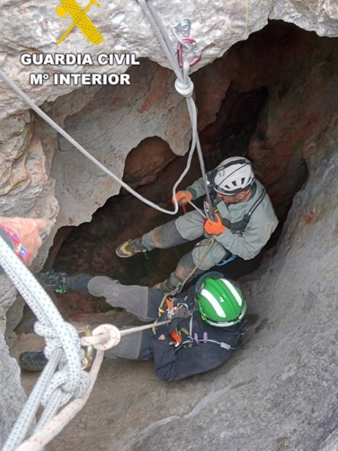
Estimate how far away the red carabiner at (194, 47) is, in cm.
304.5
